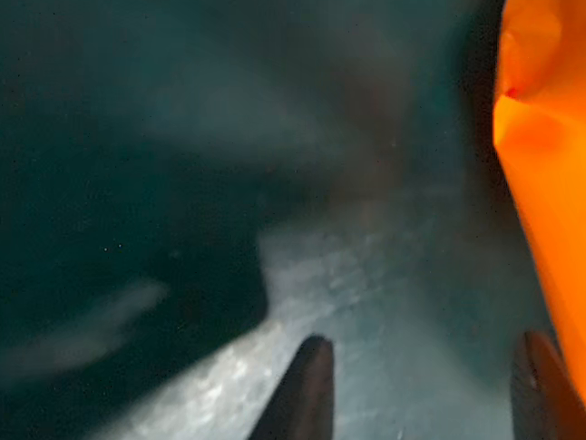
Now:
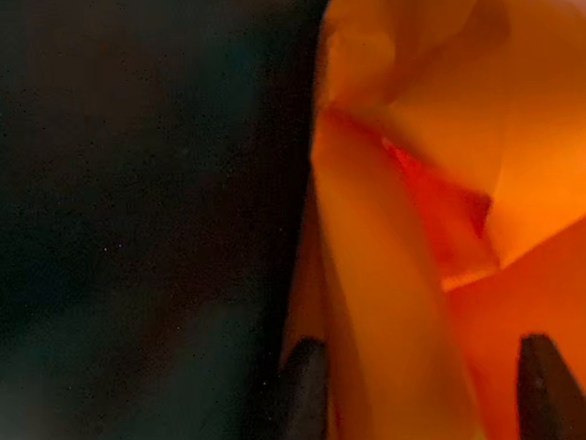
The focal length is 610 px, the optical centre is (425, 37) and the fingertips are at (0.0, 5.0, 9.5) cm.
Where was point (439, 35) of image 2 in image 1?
out of view
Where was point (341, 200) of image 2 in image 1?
[535, 188]
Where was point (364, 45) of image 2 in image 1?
[533, 34]
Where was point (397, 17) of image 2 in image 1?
out of view
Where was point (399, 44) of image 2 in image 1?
[564, 25]
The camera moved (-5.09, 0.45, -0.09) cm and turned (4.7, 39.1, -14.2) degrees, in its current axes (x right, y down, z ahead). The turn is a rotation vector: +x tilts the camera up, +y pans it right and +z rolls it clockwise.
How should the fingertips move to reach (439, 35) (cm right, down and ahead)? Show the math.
In image 1: out of view, so can't triangulate
Depth ≈ 10.3 cm
Right of the camera = (x − centre x) × depth / focal length = (439 − 425) × 10.3 / 610 = 0.2 cm
Down from the camera = (y − centre y) × depth / focal length = (35 − 37) × 10.3 / 610 = 0.0 cm
Offset = (right, down, depth) − fingertips = (0.2, 0.0, 10.3) − (0.0, 5.0, 9.5) = (0.2, -5.0, 0.8) cm
Would the fingertips close on that exact spot? no
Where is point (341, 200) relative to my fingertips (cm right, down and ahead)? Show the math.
In image 1: (535, 188)
Lens distortion: small
With the camera's turn undone = (535, 188) rotated by (-4.7, -39.1, 14.2) degrees = (30, 238)
Parallax in x = 30 − 341 = -311 px
Pixels from centre = 30 − 425 = -395 px
Depth = (focal length × move right − pixels from centre × move ahead) / parallax = (610 × (-5.09) − (-395) × (-0.09)) / (-311) = (-3104.9 − 35.55) / (-311) = -3140.45 / (-311) = 10.1 cm
Right of the camera ≈ -1.4 cm
Down from the camera ≈ 2.5 cm
Offset = (right, down, depth) − fingertips = (-1.4, 2.5, 10.1) − (0.0, 5.0, 9.5) = (-1.4, -2.5, 0.6) cm
Would the fingertips close on that exact spot? no
